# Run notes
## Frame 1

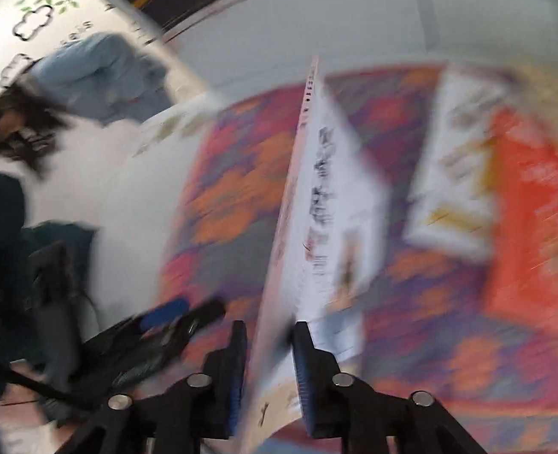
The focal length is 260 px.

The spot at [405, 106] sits 0.27 meters from the camera.
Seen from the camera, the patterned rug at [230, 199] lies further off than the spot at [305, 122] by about 0.19 meters.
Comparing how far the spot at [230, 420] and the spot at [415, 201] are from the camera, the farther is the spot at [415, 201].
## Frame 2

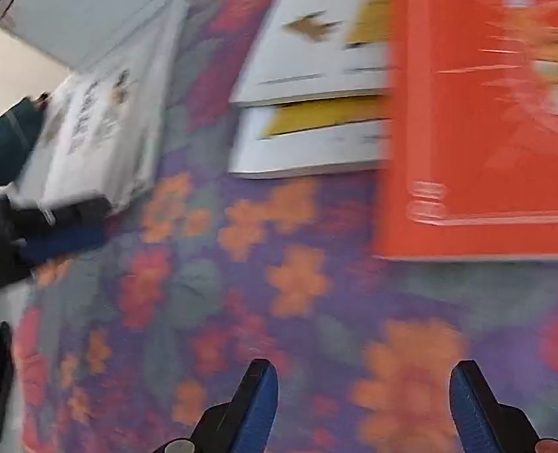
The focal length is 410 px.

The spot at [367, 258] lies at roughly 0.16 meters from the camera.
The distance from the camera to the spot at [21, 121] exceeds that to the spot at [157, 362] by 0.36 meters.
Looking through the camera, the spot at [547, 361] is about 0.11 meters away.
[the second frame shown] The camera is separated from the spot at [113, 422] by 0.23 meters.
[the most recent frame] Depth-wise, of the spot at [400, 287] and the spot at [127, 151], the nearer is the spot at [400, 287].
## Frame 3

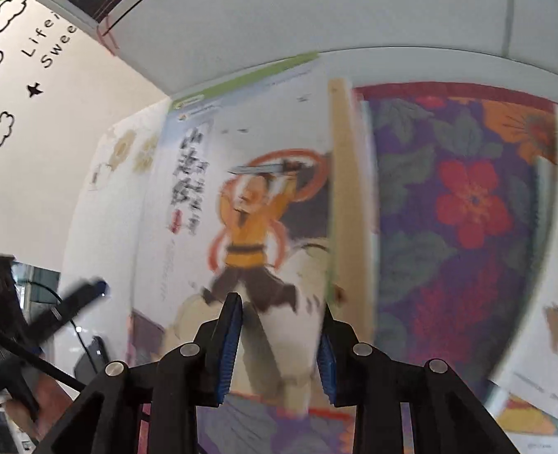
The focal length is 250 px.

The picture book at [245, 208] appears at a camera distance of 0.14 meters.
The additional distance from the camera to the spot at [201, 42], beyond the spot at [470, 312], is 0.12 meters.
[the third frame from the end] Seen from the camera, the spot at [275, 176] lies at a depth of 0.31 meters.
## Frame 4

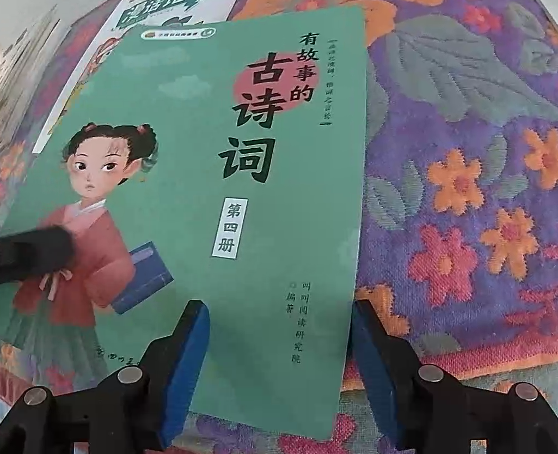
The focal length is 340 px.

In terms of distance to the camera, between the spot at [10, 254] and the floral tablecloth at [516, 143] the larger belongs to the floral tablecloth at [516, 143].
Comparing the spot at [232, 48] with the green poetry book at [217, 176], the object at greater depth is the spot at [232, 48].
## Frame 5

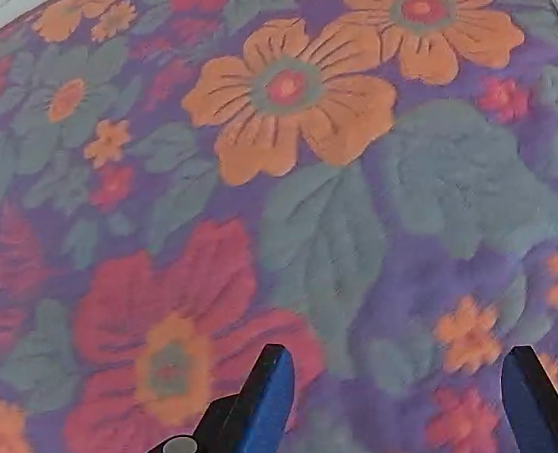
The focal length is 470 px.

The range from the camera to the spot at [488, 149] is 0.19 meters.
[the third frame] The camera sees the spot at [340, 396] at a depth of 0.06 meters.
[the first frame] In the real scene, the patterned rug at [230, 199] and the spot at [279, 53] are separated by 0.32 meters, point to point.
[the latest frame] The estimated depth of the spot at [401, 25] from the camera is 0.24 meters.
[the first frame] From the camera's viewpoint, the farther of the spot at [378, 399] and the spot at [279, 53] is the spot at [279, 53].
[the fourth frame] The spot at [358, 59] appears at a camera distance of 0.16 meters.
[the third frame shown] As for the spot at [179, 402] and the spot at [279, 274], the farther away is the spot at [279, 274].
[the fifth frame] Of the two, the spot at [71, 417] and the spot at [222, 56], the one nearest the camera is the spot at [71, 417].
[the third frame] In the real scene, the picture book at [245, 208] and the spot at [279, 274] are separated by 0.04 meters, point to point.
